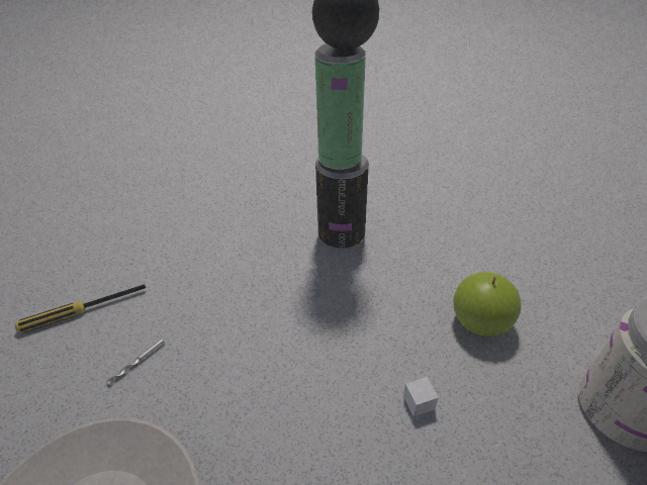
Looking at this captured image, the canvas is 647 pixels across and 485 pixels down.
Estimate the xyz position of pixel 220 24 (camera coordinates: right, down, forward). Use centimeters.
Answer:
(-30.2, -64.1, 134.8)

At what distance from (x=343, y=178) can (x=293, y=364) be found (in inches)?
8.68

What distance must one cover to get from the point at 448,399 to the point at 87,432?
1.129ft

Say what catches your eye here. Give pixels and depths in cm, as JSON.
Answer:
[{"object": "cube", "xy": [421, 396], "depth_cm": 43.7}, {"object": "can", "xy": [340, 105], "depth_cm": 48.9}, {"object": "screwdriver", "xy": [65, 311], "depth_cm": 53.7}]

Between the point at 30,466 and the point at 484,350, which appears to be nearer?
the point at 30,466

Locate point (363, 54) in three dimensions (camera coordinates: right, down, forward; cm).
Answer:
(4.1, -19.4, 47.0)

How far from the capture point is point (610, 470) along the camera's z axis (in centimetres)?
40.6

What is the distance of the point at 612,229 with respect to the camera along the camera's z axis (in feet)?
2.105

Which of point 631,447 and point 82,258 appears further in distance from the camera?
point 82,258

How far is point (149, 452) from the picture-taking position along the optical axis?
413mm

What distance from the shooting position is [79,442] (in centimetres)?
41.6

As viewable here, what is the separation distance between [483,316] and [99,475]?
1.295 feet

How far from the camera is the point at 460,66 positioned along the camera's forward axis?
1.081 metres

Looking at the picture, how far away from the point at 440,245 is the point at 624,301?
225mm

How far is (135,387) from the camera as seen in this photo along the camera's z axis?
0.477 meters

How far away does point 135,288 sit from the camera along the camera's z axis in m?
0.566

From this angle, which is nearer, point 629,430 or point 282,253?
point 629,430

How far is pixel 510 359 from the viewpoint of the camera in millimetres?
492
